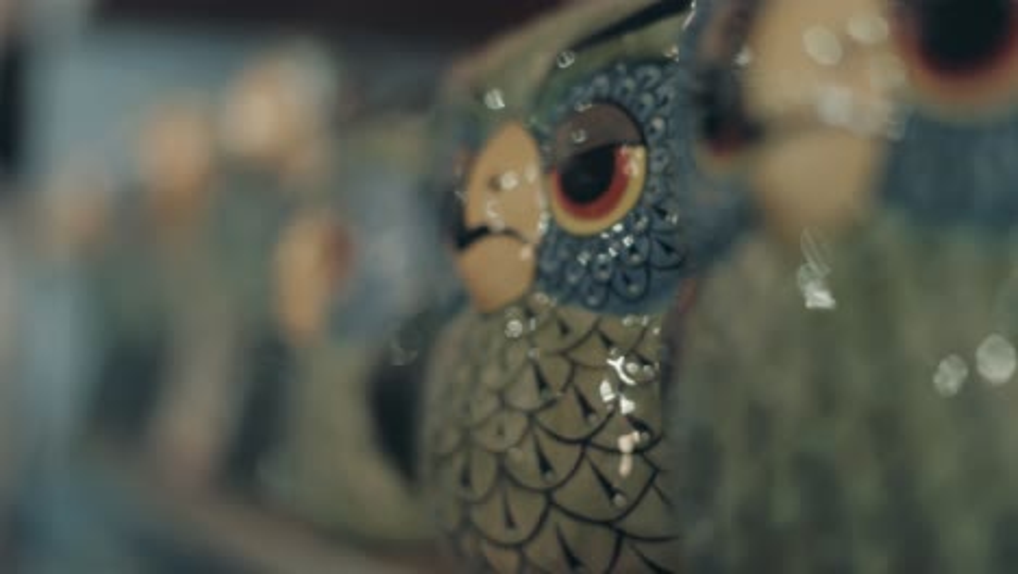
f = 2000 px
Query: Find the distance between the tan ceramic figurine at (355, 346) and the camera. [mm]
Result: About 478 millimetres from the camera.
